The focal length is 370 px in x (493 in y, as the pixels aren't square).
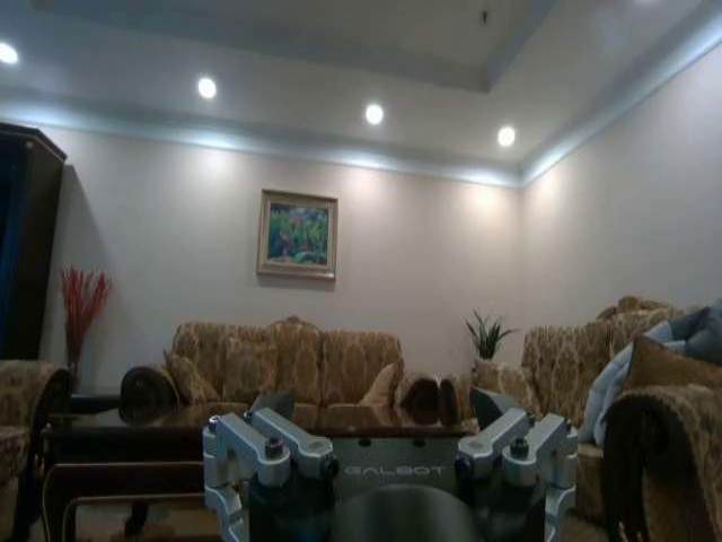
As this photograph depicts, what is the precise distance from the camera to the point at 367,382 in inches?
130.67

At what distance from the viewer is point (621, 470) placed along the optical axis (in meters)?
1.32

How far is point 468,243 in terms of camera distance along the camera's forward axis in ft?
13.52

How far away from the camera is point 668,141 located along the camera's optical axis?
264.9cm

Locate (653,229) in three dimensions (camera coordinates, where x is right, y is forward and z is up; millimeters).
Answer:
(2130, 2693, 253)

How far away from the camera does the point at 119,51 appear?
9.642 ft

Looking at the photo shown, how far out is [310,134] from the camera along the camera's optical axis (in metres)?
3.85

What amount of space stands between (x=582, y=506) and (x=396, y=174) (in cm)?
309.2

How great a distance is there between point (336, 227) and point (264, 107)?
1.12m

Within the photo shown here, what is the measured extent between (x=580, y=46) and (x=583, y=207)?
3.562ft

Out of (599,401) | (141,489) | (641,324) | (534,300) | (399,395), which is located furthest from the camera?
(534,300)

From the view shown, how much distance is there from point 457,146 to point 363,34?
5.232 ft

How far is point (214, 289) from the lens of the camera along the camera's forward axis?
11.501ft

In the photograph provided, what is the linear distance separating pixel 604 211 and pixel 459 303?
1.48m

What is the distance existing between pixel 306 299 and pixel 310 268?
0.810 feet

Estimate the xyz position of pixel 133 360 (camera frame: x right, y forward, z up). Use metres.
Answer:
(-2.073, 3.246, -0.570)

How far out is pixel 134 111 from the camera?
11.557 feet

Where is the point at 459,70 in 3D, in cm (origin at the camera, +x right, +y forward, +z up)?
(81.8, 318.2, 133.7)

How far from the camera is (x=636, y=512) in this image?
126.2 centimetres

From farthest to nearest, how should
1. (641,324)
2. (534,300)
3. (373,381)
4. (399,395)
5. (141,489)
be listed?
(534,300), (373,381), (399,395), (641,324), (141,489)

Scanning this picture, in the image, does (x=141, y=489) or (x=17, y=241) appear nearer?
(x=141, y=489)

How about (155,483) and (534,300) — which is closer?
(155,483)
